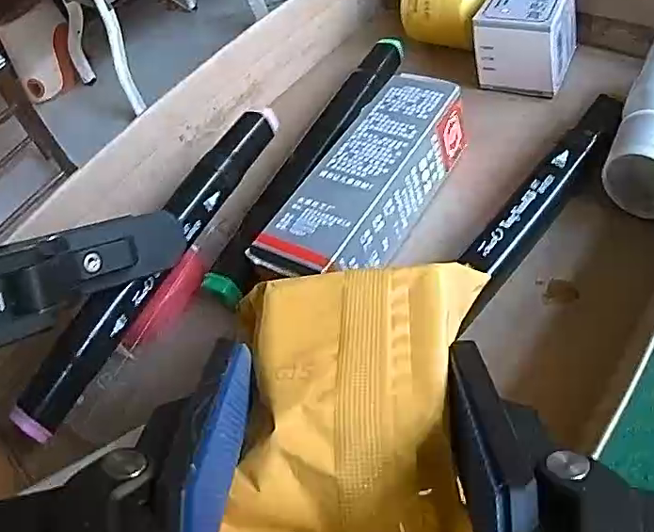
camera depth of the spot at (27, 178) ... 178.0 cm
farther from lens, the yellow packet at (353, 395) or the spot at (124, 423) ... the spot at (124, 423)
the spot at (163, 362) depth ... 19.0 cm
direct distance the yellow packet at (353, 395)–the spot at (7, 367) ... 16.6 cm
